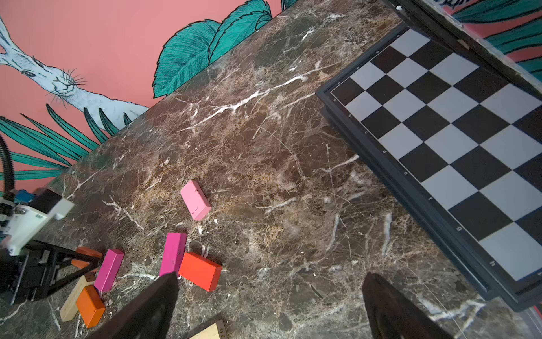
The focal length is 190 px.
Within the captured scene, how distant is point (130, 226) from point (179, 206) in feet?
0.408

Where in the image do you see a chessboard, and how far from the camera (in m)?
[440, 132], 0.179 m

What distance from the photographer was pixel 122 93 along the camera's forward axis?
46.1 cm

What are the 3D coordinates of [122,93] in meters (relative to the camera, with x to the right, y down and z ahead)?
(-0.355, -0.183, 0.461)

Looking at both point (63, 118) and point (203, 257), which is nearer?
point (203, 257)

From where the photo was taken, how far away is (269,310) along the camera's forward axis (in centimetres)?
22.7

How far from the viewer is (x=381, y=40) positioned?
0.766ft

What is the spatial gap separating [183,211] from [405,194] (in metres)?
0.314

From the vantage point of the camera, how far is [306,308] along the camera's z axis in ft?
0.697

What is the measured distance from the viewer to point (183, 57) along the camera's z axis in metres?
0.438

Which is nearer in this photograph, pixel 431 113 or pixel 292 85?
pixel 431 113

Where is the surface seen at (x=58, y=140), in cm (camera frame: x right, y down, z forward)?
(-56.1, -8.5, 50.5)

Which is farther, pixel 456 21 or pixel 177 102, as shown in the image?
pixel 177 102

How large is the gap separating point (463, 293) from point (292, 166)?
20.5 cm

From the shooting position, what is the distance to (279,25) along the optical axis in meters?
0.373

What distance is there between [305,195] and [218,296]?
0.173 m

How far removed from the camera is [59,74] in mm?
396

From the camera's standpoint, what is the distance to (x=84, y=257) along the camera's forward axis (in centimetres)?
32.8
